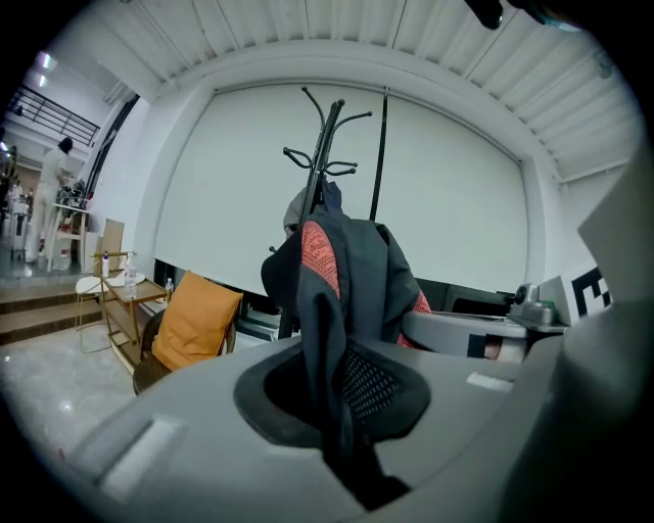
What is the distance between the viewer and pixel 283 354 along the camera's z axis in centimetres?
7.2

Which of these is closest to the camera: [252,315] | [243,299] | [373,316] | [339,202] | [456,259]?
[373,316]

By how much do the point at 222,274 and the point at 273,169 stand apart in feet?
2.582

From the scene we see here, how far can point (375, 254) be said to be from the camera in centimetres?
12.7

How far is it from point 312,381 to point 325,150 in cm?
63.6

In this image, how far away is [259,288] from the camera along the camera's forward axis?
2.989 ft

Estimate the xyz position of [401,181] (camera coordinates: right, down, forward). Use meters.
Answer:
(0.486, -0.513, 0.890)

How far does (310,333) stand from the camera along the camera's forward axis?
8.2 cm

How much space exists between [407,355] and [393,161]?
3.823 feet

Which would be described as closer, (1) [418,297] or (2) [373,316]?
(2) [373,316]

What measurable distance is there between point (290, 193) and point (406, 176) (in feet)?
2.523

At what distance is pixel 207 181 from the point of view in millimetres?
934

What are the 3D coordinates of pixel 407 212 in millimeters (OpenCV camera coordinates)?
(506, -293, 886)

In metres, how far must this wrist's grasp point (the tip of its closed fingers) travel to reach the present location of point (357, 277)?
0.043

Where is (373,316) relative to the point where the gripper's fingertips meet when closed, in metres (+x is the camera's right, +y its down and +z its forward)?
(0.029, -0.008, 0.007)

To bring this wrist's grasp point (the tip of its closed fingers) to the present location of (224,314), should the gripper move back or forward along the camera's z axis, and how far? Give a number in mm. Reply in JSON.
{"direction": "forward", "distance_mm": 527}

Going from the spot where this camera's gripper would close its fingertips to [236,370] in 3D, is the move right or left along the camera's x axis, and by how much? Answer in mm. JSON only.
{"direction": "left", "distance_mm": 48}

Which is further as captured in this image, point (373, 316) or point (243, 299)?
point (243, 299)

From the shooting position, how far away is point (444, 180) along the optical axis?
88.5 centimetres

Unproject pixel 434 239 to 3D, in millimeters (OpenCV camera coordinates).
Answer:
(701, -130, 879)

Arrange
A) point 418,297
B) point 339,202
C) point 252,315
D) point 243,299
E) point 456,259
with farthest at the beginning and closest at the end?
point 252,315
point 243,299
point 456,259
point 339,202
point 418,297

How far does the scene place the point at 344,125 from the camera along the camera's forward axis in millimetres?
901

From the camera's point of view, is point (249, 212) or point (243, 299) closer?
point (249, 212)

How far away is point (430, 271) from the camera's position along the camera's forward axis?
2.876 feet

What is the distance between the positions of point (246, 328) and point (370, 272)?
119.2 cm

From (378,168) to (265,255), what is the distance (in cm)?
91.9

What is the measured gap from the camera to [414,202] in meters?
0.885
